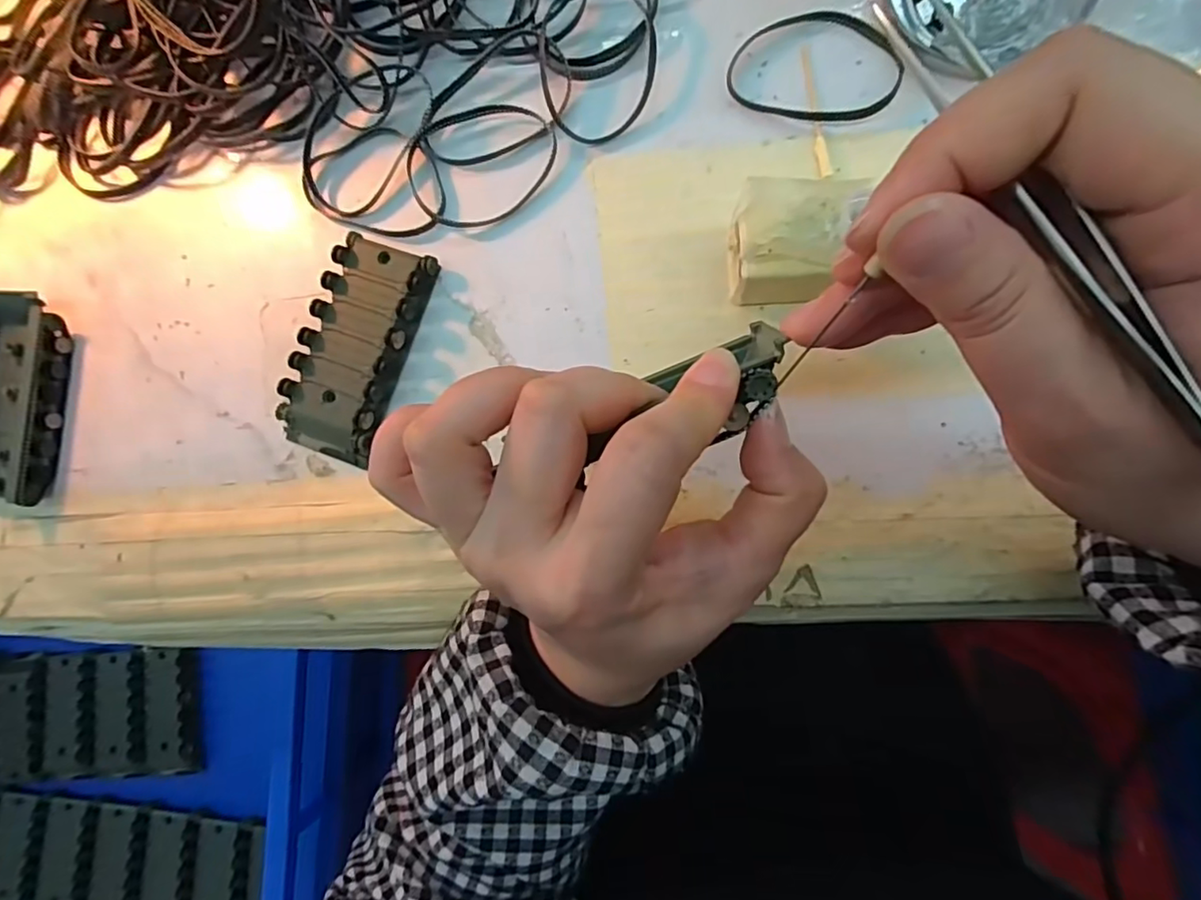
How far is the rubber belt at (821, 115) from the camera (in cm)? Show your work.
Edges: (727, 69), (904, 67)
Actual size: about 7.4 cm
Size in pixels = sqrt((904 - 727)^2 + (69 - 67)^2) = 177 px
Focal length: about 590 px
Distance from the camera = focal length * actual size / size in pixels = 590 * 7.4 / 177 = 24.7 cm
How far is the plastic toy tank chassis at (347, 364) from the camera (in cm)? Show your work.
Edges: (389, 247), (312, 450)
Actual size: about 9.7 cm
Size in pixels = sqrt((389 - 312)^2 + (450 - 247)^2) = 217 px
Distance from the camera = focal length * actual size / size in pixels = 590 * 9.7 / 217 = 26.4 cm
